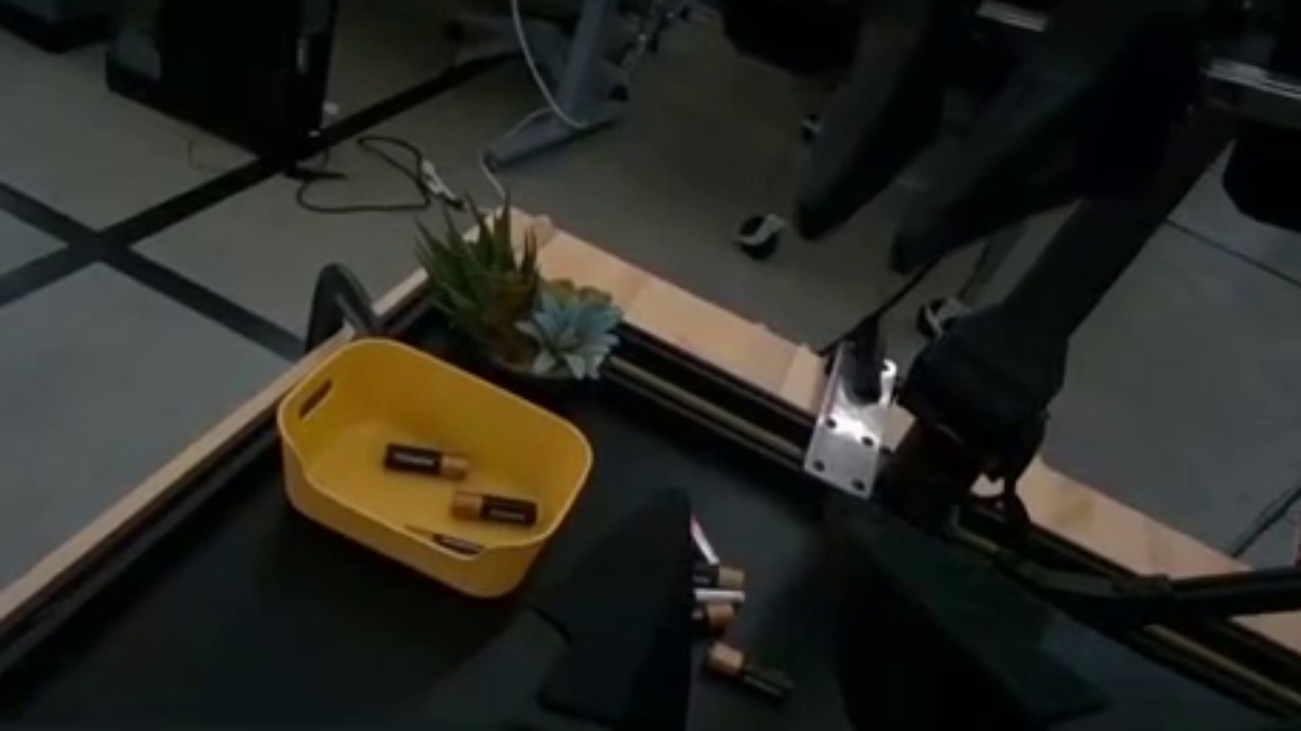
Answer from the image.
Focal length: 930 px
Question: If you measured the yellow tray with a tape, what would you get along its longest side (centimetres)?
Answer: 16.0 centimetres

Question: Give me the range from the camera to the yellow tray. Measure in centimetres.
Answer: 51.1 centimetres

